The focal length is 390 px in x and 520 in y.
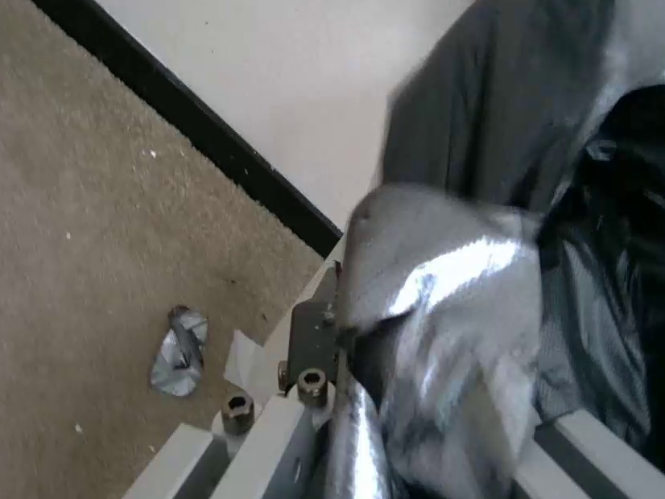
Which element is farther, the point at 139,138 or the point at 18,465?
the point at 139,138

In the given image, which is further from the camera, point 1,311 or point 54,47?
point 54,47

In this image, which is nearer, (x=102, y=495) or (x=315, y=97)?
(x=102, y=495)

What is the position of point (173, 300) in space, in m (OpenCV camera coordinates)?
(-0.185, 0.045, 0.452)

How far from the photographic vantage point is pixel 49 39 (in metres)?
0.443

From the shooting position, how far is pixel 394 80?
44.3 centimetres

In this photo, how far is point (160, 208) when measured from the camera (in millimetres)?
475

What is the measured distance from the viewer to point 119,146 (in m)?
0.464

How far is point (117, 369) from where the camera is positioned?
1.290 feet

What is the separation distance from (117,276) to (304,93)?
0.861ft

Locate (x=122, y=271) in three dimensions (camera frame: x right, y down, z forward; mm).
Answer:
(-231, 18, 425)

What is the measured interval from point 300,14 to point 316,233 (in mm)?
244

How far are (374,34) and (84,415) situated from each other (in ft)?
1.327

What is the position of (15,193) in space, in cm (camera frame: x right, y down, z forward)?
(-31.7, -4.2, 38.2)

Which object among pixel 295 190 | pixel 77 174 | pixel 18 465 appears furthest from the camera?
pixel 295 190

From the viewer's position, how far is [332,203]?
0.566m

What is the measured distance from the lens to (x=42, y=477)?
1.081 ft

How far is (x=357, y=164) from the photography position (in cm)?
52.0

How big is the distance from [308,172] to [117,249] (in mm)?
248

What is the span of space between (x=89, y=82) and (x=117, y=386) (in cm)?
27.4

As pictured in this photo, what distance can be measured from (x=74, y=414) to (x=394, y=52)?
417 millimetres

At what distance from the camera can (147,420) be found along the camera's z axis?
395 mm

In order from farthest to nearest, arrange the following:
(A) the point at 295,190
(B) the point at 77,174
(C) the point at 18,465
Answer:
1. (A) the point at 295,190
2. (B) the point at 77,174
3. (C) the point at 18,465
